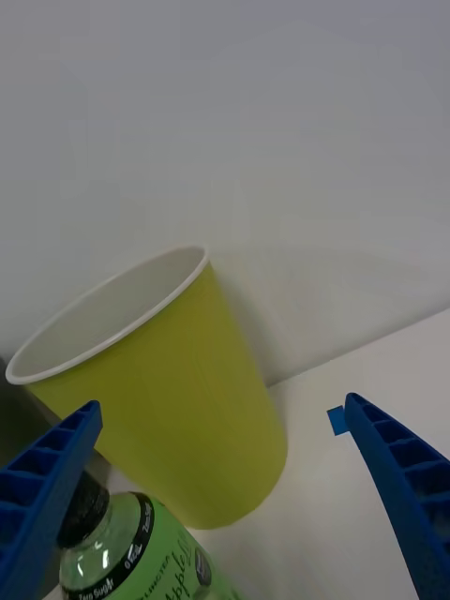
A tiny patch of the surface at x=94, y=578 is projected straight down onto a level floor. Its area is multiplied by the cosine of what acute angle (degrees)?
41
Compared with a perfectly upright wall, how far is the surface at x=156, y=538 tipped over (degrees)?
23
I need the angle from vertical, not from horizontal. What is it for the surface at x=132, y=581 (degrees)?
25
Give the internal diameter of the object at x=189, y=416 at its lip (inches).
7.6
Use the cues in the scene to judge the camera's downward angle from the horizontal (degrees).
22
